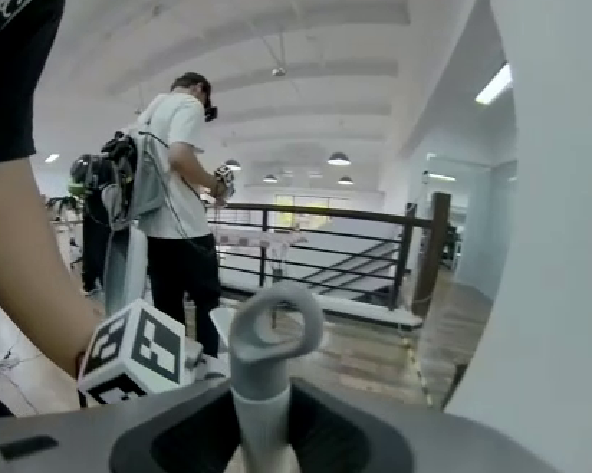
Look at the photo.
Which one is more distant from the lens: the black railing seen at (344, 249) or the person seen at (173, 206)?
black railing
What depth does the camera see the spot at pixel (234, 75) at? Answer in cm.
356.3
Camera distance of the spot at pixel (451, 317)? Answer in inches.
88.9
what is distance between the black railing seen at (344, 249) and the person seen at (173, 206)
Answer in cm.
182.6
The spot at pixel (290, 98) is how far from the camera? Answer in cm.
431.3
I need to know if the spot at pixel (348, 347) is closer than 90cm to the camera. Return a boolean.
False
